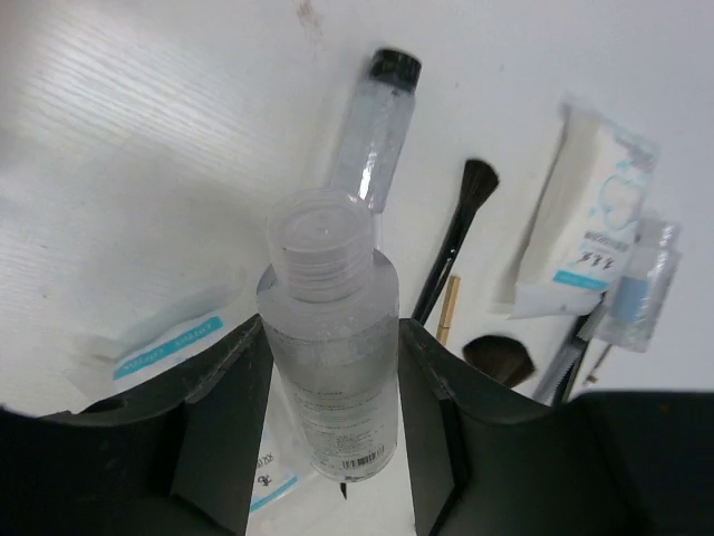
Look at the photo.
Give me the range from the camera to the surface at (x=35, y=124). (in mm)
208 mm
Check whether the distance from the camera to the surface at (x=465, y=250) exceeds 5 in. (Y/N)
Y
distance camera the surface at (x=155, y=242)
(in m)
0.242 m
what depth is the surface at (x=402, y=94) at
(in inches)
9.8 in
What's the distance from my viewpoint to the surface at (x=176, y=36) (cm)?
22.2 cm
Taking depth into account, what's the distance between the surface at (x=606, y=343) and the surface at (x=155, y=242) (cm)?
40.7 cm
